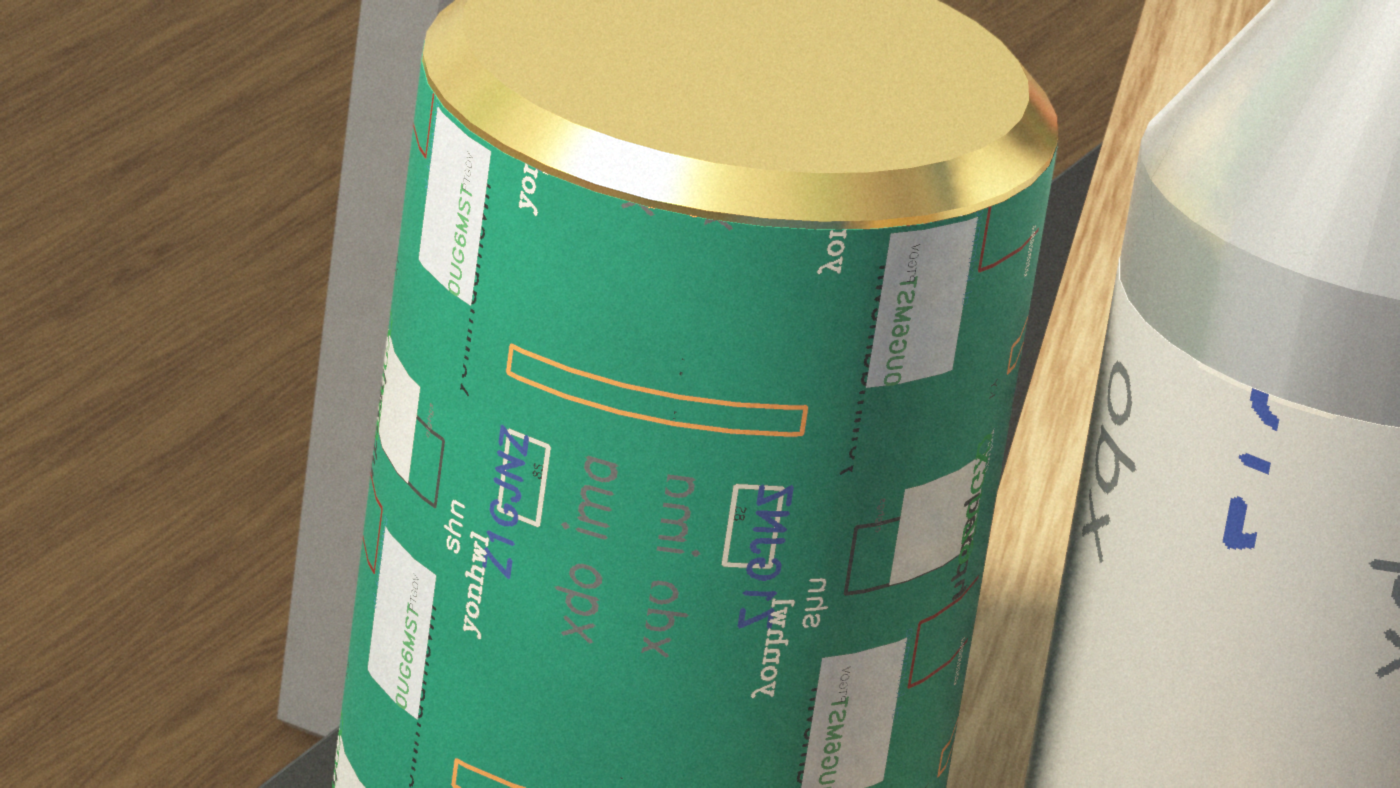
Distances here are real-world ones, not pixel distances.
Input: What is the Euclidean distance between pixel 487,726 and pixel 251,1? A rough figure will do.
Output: 2384 millimetres
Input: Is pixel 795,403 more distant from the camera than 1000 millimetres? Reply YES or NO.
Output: NO
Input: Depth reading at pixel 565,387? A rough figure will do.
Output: 680 millimetres
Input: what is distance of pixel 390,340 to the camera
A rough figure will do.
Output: 709 millimetres
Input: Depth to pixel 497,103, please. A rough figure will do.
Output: 679 millimetres
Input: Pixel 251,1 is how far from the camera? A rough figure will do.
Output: 3065 millimetres
